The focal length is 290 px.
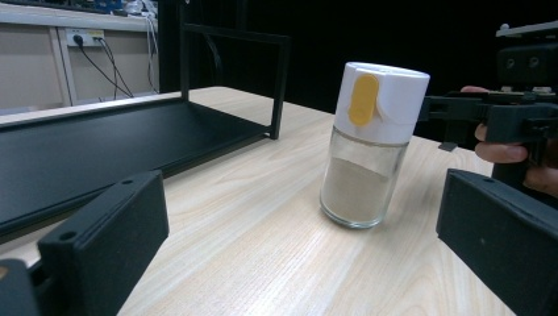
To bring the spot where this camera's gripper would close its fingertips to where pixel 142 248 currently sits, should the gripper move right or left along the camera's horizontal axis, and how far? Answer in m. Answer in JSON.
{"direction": "left", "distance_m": 0.048}

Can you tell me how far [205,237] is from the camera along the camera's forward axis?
215 mm

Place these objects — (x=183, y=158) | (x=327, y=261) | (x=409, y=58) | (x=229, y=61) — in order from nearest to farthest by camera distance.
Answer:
(x=327, y=261) → (x=183, y=158) → (x=409, y=58) → (x=229, y=61)

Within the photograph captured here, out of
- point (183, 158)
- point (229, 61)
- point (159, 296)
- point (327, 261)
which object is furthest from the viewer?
point (229, 61)

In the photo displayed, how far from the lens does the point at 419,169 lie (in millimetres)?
375

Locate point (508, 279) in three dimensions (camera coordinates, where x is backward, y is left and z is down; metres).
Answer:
(-0.069, -0.056, 0.029)

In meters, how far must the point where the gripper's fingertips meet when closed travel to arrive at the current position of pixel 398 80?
0.105

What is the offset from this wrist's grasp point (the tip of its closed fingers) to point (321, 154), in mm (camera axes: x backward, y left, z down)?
(-267, -47, -13)

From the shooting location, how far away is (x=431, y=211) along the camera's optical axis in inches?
11.20

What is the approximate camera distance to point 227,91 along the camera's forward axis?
654 millimetres

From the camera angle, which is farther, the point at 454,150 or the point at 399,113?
the point at 454,150

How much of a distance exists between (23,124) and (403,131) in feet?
1.333

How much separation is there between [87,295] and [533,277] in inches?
3.77

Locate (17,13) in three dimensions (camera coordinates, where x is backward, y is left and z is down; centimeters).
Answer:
(-118.3, 108.4, -60.0)

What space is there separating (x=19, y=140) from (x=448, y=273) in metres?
0.426

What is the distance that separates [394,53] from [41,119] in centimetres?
98.2

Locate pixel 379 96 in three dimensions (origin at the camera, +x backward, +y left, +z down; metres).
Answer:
(-0.181, -0.064, -0.039)

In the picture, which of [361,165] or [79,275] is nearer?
[79,275]

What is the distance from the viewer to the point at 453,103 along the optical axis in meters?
0.242

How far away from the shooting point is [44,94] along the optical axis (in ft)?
4.394

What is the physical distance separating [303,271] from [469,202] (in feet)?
0.448

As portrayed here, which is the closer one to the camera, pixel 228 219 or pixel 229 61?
pixel 228 219

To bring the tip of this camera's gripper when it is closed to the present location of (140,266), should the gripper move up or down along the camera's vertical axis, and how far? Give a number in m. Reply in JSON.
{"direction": "down", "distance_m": 0.023}

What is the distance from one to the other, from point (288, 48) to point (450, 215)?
1.013 feet

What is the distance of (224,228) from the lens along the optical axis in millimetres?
227

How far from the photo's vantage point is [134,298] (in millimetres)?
163

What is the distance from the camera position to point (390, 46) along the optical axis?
3.205 ft
